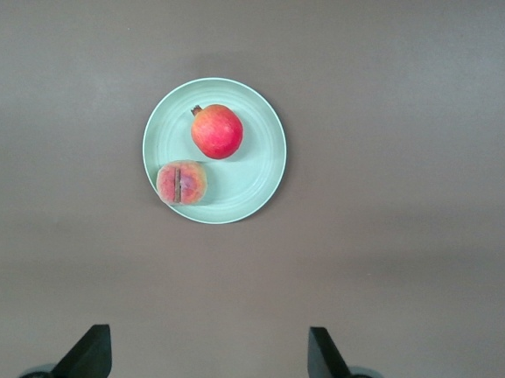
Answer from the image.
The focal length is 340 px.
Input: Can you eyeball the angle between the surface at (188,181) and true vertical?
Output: approximately 71°
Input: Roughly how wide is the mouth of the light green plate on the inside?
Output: approximately 21.3 cm
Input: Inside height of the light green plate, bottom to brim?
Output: approximately 1.7 cm
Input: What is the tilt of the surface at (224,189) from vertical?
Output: approximately 89°
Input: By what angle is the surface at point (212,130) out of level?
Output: approximately 10°
